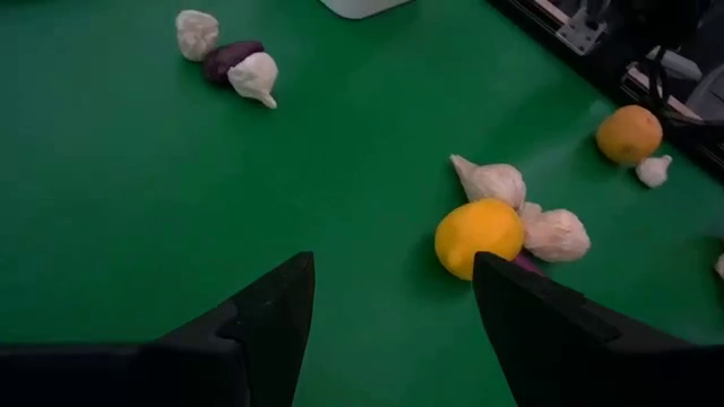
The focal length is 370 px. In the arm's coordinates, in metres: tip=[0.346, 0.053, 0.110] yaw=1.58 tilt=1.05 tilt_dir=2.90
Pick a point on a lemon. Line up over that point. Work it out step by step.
Lemon: at (479, 235)
Spot straight below the gripper: (301, 360)
Offset right in the picture ≈ 0.088 m
Offset up in the picture ≈ 0.067 m
Picture right, in the arm's axes = (cos(yaw), sin(yaw)) = (cos(1.58), sin(1.58)) = (-0.009, 1.000)
Picture up, in the arm's axes = (-sin(yaw), cos(yaw)) = (-1.000, -0.009)
Move = offset right * picture right + offset up * picture up = 0.088 * (-0.009, 1.000) + 0.067 * (-1.000, -0.009) = (-0.068, 0.087) m
Goal = tip + move = (0.346, 0.053) + (-0.068, 0.087) = (0.278, 0.140) m
Distance to move = sqrt((-0.068)^2 + 0.087^2) = 0.110 m
Lined up to begin with (within 0.02 m)? 0.110 >= 0.02, so no
